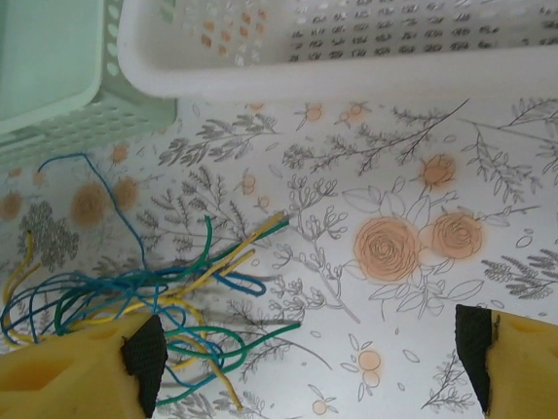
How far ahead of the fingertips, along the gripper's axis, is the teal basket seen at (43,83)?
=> 32.2 cm
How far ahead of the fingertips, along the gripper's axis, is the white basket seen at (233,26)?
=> 20.0 cm
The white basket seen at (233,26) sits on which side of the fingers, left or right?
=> left
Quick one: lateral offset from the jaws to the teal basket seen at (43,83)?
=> 26.8 cm left
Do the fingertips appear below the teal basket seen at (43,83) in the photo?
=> yes
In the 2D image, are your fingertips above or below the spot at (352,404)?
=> above
